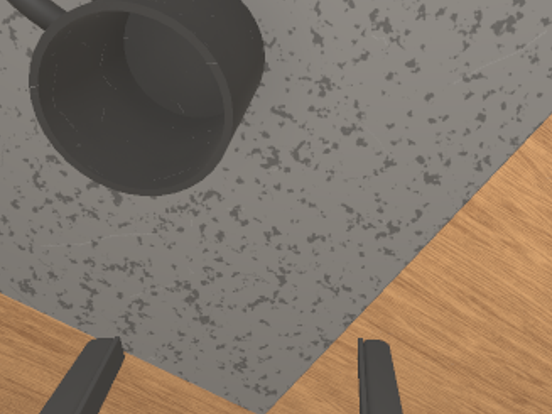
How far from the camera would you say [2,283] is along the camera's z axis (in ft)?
1.138

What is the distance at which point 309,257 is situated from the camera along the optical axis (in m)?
0.312

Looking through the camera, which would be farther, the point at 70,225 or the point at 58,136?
the point at 70,225

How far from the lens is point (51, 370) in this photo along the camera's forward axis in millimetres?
1421

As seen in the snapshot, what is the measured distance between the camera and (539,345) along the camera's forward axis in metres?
1.210

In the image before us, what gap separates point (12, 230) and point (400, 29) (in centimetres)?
24.8

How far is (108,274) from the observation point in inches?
13.17

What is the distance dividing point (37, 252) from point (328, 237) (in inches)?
6.88

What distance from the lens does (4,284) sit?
1.139 ft

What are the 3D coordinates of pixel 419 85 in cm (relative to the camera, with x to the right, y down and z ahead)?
(7.2, -6.1, 25.3)

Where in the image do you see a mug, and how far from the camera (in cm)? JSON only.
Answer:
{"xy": [134, 70], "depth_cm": 26.4}

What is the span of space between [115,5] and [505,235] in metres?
1.061

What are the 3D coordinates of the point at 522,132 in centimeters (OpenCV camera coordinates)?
(12.8, -3.9, 25.8)

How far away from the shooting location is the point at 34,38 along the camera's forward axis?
0.874ft

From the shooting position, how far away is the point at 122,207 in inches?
12.16

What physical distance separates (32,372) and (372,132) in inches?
55.88
